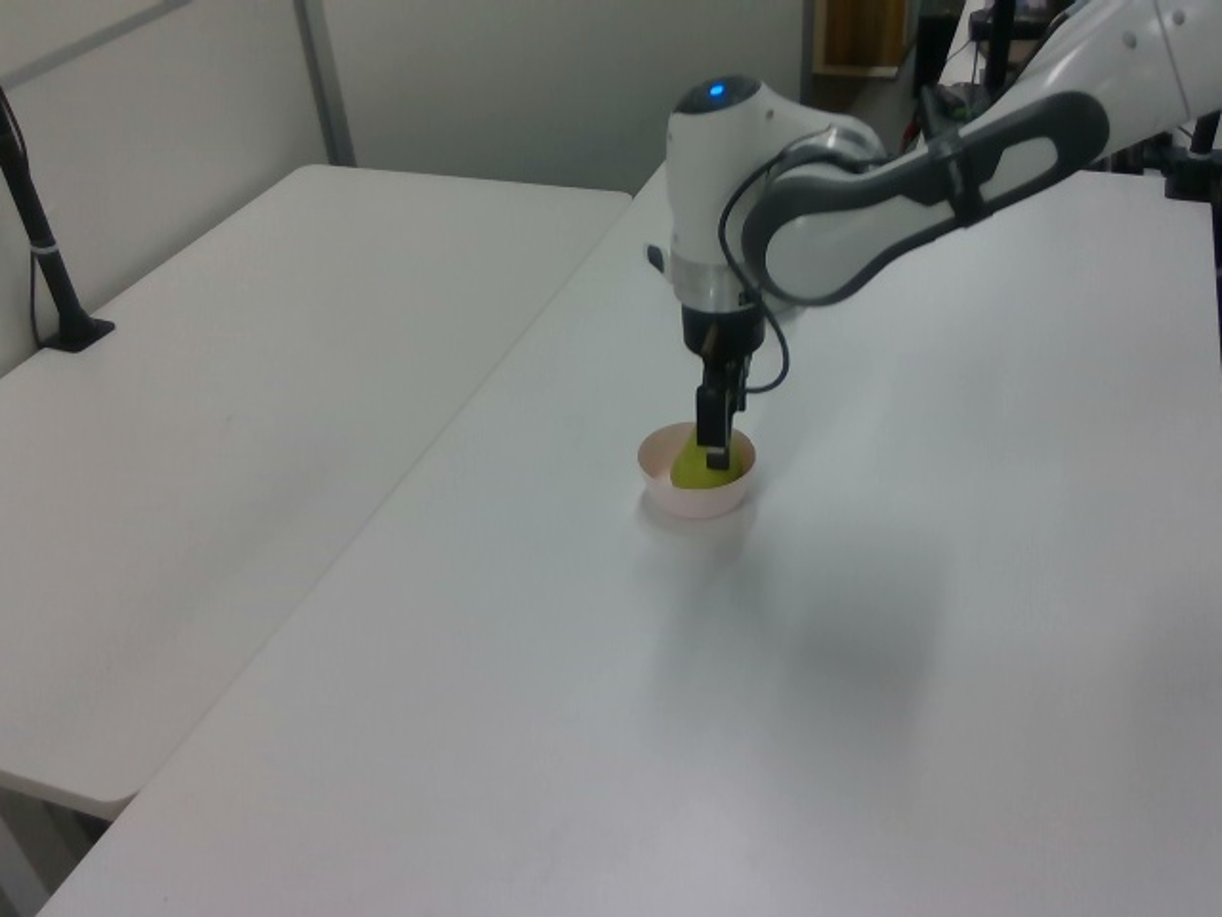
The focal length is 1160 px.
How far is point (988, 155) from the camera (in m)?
0.787
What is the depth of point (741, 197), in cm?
92.1
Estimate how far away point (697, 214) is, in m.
0.934
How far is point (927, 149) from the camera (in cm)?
80.8
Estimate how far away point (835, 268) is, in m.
0.839
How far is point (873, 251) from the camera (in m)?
0.833
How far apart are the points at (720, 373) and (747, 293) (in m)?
0.086
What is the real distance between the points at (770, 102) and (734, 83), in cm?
3.5
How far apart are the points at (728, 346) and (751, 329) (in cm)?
2.5
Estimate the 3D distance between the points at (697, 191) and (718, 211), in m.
0.023
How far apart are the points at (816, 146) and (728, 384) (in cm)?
23.7
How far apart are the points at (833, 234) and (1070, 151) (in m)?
0.163
